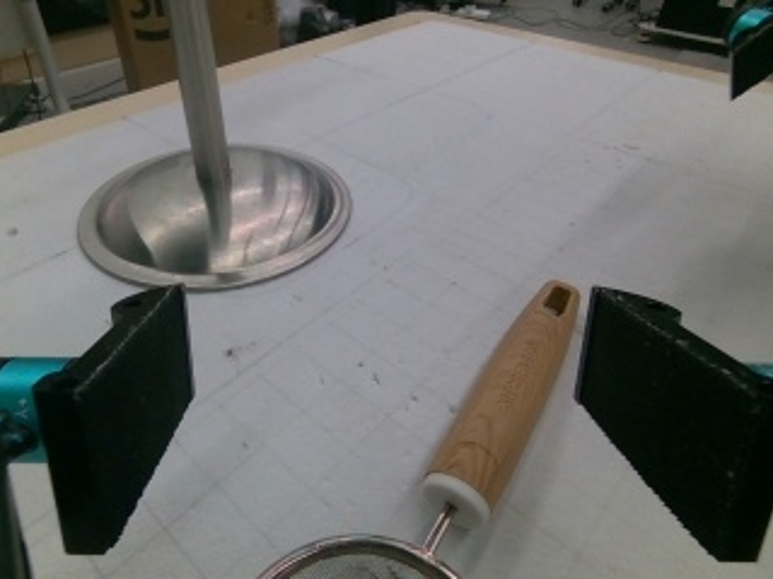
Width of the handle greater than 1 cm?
yes
